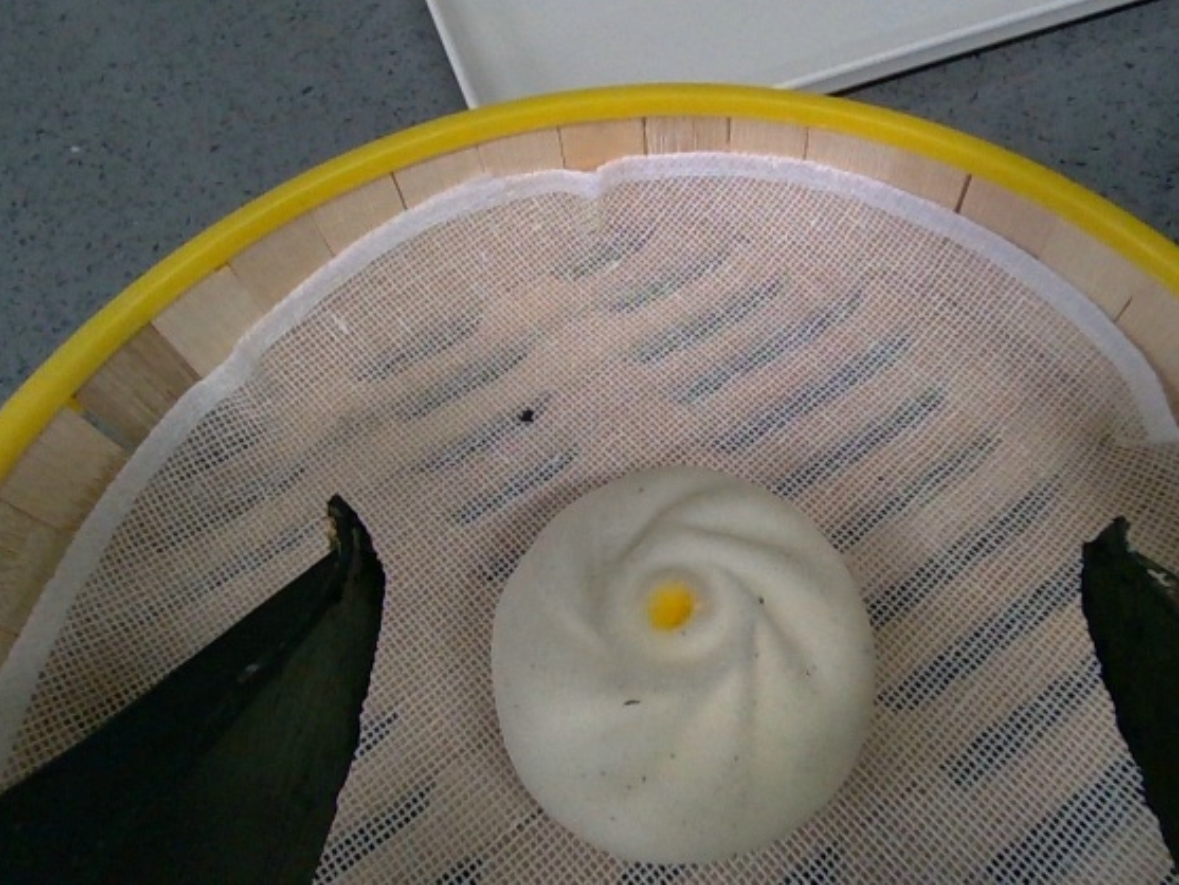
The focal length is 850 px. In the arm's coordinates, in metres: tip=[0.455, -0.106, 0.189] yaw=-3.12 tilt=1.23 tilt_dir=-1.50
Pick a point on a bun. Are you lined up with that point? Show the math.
Bun: pixel (682, 693)
Going straight down, the gripper lands at: (724, 612)
Offset right in the image: about -0.005 m
Offset up in the image: about -0.010 m
Image right, in the arm's axes = (cos(yaw), sin(yaw)) = (cos(-3.12), sin(-3.12)) = (-1.000, -0.022)
Image up, in the arm's axes = (-sin(yaw), cos(yaw)) = (0.022, -1.000)
Move = offset right * image right + offset up * image up = -0.005 * (-1.000, -0.022) + (-0.010) * (0.022, -1.000) = (0.005, 0.010) m
New position = tip + move = (0.455, -0.106) + (0.005, 0.010) = (0.460, -0.096) m
Distance to move = sqrt(0.005^2 + 0.010^2) = 0.011 m
Lined up (within 0.02 m)? 0.011 < 0.02, so yes
